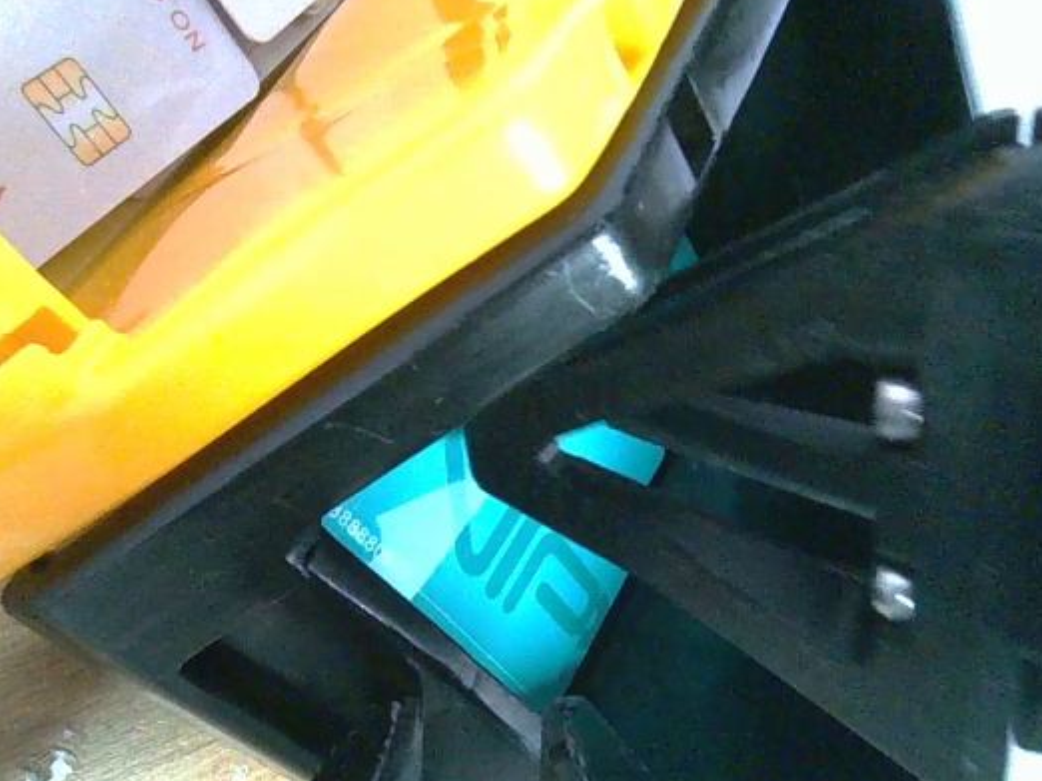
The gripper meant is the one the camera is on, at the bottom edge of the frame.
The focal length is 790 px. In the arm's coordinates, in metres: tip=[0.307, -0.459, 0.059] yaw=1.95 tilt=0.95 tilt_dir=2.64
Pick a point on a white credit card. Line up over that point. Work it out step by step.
White credit card: at (48, 96)
Spot straight below the gripper: (425, 738)
Offset right in the picture ≈ -0.040 m
Offset up in the picture ≈ 0.083 m
Picture right, in the arm's axes = (cos(yaw), sin(yaw)) = (cos(1.95), sin(1.95)) = (-0.370, 0.929)
Picture up, in the arm's axes = (-sin(yaw), cos(yaw)) = (-0.929, -0.370)
Move = offset right × picture right + offset up × picture up = -0.040 × (-0.370, 0.929) + 0.083 × (-0.929, -0.370) = (-0.062, -0.068) m
New position = tip + move = (0.307, -0.459) + (-0.062, -0.068) = (0.245, -0.527) m
Distance to move = √((-0.062)² + (-0.068)²) = 0.092 m
Lined up before moving (within 0.02 m)? 0.092 ≥ 0.02, so no
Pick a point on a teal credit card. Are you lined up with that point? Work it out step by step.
Teal credit card: at (523, 596)
Spot straight below the gripper: (425, 738)
Offset right in the picture ≈ 0.047 m
Offset up in the picture ≈ 0.016 m
Picture right, in the arm's axes = (cos(yaw), sin(yaw)) = (cos(1.95), sin(1.95)) = (-0.370, 0.929)
Picture up, in the arm's axes = (-sin(yaw), cos(yaw)) = (-0.929, -0.370)
Move = offset right × picture right + offset up × picture up = 0.047 × (-0.370, 0.929) + 0.016 × (-0.929, -0.370) = (-0.032, 0.038) m
New position = tip + move = (0.307, -0.459) + (-0.032, 0.038) = (0.275, -0.421) m
Distance to move = √((-0.032)² + 0.038²) = 0.050 m
Lined up (within 0.02 m)? 0.050 ≥ 0.02, so no
